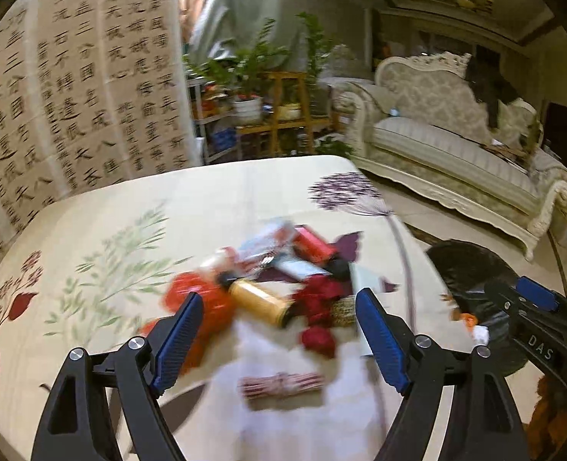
1. Is the camera more than 22 cm away from the flowered tablecloth @ (123,214)?
Yes.
2. Guess how far the spot at (278,304) is from the lens.
Seen from the camera, the spot at (278,304) lies at a depth of 16.7 cm.
3. What distance is the yellow bottle @ (261,300) from the camera at?
In camera coordinates, the yellow bottle @ (261,300) has a depth of 17.2 cm.
4. Give me the depth of the red-and-white striped wrapper @ (282,384).
The estimated depth of the red-and-white striped wrapper @ (282,384) from the camera is 12.9 cm.
5. How far does the red can @ (312,245) lie from the point of view of this shot?
The red can @ (312,245) lies at roughly 22.2 cm from the camera.
6. Identify whichever of the spot at (292,390) and the spot at (172,253) lies farther from the camera.
Given the spot at (292,390) and the spot at (172,253), the farther one from the lens is the spot at (172,253).
7. Hey, which is nearer the camera, the spot at (393,140) or the spot at (95,312)?
Out of the spot at (393,140) and the spot at (95,312), closest to the camera is the spot at (95,312).
8. distance the red-and-white striped wrapper @ (282,384) and the yellow bottle @ (261,300)
Taking depth into account, the red-and-white striped wrapper @ (282,384) and the yellow bottle @ (261,300) are 6.6 cm apart.
